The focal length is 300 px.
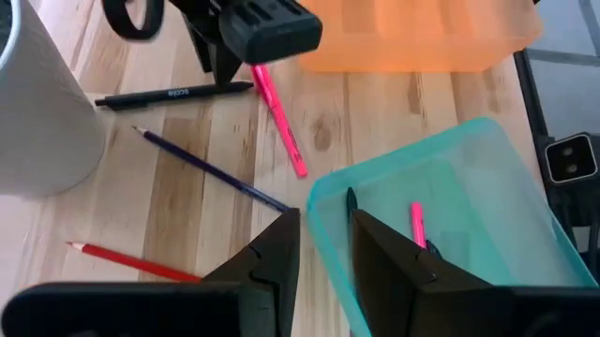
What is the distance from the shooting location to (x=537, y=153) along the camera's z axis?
0.345 metres

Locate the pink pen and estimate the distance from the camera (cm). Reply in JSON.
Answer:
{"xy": [279, 119], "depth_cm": 30.1}

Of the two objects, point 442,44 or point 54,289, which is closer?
point 54,289

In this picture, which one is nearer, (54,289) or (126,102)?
(54,289)

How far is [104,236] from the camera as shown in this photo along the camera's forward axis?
24.9 cm

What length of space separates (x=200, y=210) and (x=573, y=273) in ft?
1.221

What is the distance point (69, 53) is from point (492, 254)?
45.9 cm

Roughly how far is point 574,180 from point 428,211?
152 mm

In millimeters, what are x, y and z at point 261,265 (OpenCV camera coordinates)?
(-9, 20, 65)

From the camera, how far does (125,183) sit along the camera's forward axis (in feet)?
0.867

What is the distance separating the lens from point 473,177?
32.3 cm

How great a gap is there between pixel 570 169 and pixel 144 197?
415 millimetres

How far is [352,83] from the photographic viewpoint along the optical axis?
33.4 cm

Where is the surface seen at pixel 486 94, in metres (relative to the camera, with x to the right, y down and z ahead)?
(0.220, -0.092, 0.361)

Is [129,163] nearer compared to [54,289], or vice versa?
[54,289]

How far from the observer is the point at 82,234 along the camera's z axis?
0.811ft

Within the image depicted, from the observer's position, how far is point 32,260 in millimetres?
236

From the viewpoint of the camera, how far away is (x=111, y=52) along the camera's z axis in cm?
29.8
